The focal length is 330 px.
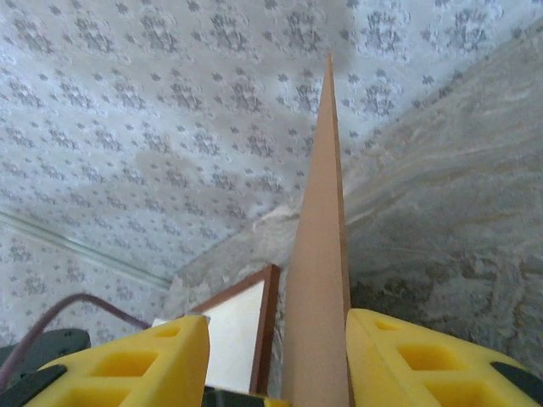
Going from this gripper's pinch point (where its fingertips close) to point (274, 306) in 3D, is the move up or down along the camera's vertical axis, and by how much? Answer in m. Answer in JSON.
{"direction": "down", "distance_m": 0.103}

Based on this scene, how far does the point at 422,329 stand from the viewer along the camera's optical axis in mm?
78

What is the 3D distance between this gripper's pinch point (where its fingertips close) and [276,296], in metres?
0.38

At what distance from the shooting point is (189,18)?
1.242 feet

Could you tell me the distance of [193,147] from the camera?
1.764ft

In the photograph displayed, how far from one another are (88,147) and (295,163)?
362 mm

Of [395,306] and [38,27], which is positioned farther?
[38,27]

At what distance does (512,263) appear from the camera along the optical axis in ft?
0.77

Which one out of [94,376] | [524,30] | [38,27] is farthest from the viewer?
[38,27]

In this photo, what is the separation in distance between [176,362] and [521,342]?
232 mm

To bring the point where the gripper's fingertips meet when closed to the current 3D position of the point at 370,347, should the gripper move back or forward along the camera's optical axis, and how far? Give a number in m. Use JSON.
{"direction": "back", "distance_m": 0.021}

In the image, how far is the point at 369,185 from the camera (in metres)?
0.41

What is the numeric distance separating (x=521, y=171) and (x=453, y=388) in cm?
26.8

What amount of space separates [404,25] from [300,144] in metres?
0.20

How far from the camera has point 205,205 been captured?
0.66 m

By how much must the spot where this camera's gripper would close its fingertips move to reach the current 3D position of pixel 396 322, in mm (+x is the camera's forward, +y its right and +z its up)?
(-12, 30, 6)

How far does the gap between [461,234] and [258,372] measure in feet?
0.90

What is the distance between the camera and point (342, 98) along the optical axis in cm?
42.8

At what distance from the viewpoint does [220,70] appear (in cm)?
42.4

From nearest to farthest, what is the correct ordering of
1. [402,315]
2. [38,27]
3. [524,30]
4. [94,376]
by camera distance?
[94,376]
[402,315]
[524,30]
[38,27]

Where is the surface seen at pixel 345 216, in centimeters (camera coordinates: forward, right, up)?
(41.8, 9.2, -1.6)

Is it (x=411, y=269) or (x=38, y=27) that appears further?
(x=38, y=27)

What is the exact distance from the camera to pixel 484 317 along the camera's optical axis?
231mm

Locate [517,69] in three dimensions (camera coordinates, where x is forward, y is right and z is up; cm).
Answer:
(31.1, 23.2, 12.8)

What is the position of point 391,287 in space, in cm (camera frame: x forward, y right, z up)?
(30.9, 11.1, -7.8)

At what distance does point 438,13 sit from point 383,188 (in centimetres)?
18.8

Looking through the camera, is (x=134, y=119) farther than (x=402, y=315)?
Yes
